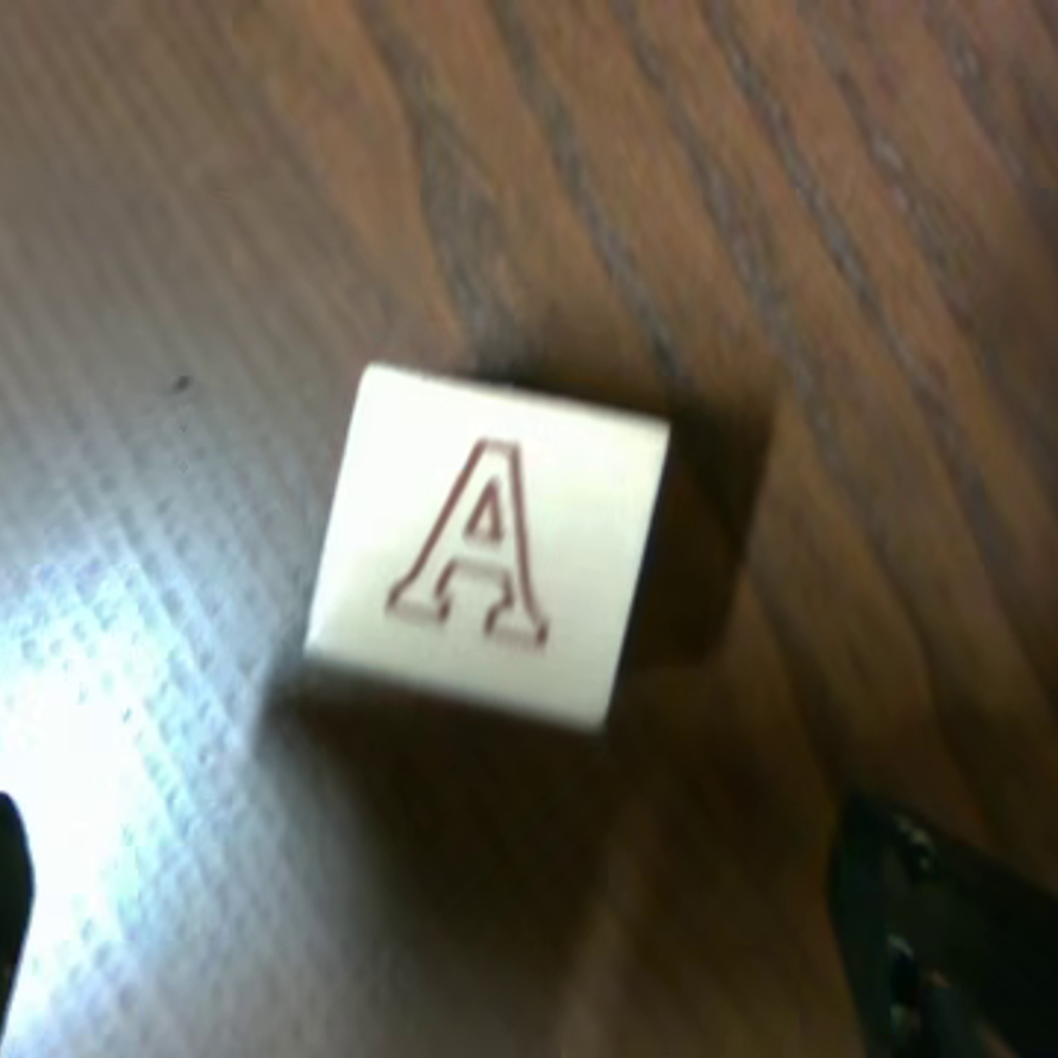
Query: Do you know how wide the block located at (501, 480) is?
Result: 1.2 in
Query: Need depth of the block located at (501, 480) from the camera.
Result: 3.6 in
